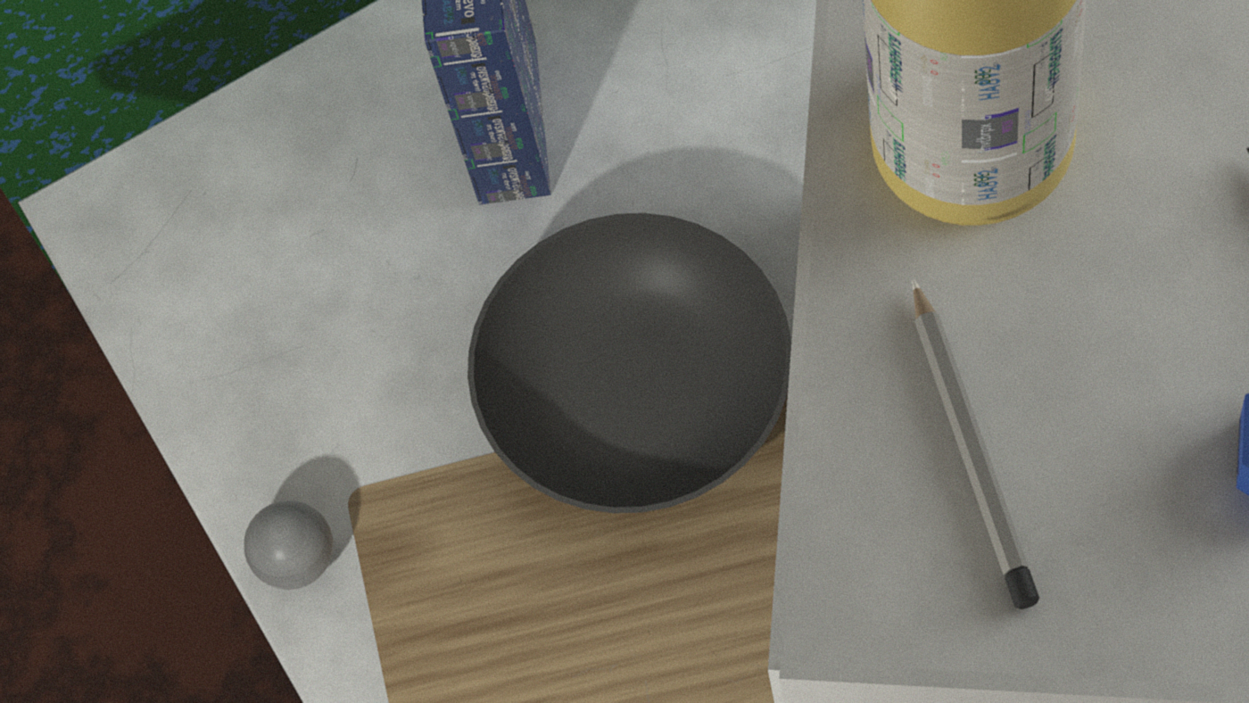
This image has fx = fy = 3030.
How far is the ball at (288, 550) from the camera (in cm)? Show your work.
Actual size ≈ 4.3 cm
Opposite edges: (288, 500), (288, 589)
Size in pixels = 589 - 500 = 89 px
Depth = focal length × actual size / size in pixels = 3030 × 4.3 / 89 = 146.4 cm
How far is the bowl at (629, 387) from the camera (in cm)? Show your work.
Actual size ≈ 15.3 cm
Opposite edges: (629, 213), (629, 512)
Size in pixels = 512 - 213 = 299 px
Depth = focal length × actual size / size in pixels = 3030 × 15.3 / 299 = 155.0 cm
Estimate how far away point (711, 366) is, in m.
1.51
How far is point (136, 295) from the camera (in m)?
1.56
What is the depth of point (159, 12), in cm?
174.3
